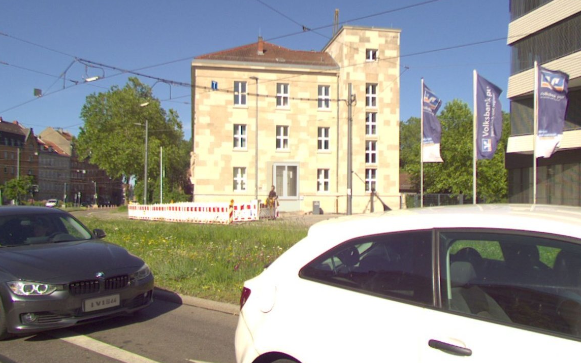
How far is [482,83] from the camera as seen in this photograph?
23.4 meters

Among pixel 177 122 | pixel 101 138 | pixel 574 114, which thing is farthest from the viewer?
pixel 177 122

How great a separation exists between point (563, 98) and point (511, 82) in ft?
47.3

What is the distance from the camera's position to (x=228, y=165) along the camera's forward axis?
41.9m

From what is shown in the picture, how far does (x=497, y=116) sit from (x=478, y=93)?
1326 mm

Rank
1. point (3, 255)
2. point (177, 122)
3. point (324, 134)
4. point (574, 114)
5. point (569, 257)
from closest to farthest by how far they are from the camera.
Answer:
point (569, 257), point (3, 255), point (574, 114), point (324, 134), point (177, 122)

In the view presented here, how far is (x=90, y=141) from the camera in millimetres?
60985

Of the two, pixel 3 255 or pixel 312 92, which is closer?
pixel 3 255

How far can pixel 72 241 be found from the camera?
21.4 ft

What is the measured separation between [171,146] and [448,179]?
37.8 metres

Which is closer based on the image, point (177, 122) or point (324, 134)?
point (324, 134)

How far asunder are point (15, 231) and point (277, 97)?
119 ft

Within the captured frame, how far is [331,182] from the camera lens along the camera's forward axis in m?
43.6

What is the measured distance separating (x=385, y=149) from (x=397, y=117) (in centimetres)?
296

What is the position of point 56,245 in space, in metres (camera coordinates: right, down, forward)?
(-2.85, 0.76, 6.10)

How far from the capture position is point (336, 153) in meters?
43.7

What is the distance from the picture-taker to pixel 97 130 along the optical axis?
65760mm

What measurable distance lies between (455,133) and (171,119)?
3784 cm

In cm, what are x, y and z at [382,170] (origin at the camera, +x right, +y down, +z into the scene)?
(768, -87, 4293)

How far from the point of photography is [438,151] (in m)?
25.2

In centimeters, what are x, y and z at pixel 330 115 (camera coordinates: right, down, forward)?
(339, -549, 4380)

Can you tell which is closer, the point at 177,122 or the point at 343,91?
the point at 343,91

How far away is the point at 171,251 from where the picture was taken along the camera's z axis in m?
10.2
